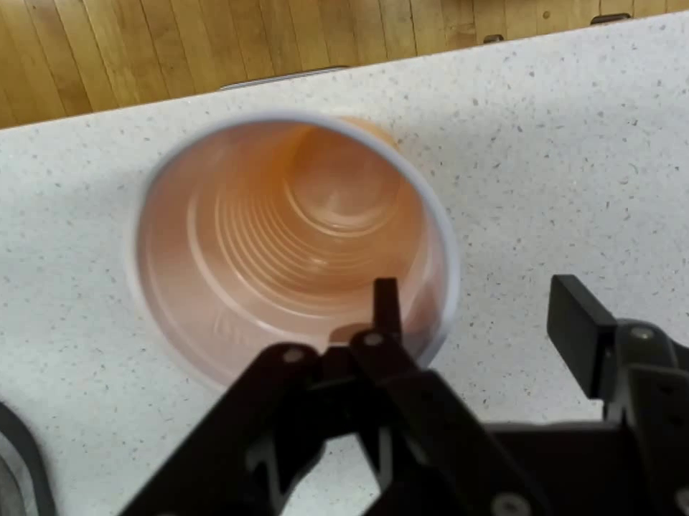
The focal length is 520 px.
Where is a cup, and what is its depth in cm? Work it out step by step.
Position in the image: (451, 264)
Edge pixels: (132, 260), (450, 227)
Span in pixels = sqrt((450 - 132)**2 + (260 - 227)**2) = 320 px
True span ~ 8.9 cm
Depth = focal length * true span / span in pixels = 520 * 8.9 / 320 = 14.5 cm
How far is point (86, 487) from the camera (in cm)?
34.4
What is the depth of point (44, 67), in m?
1.106
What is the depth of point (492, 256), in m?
0.264
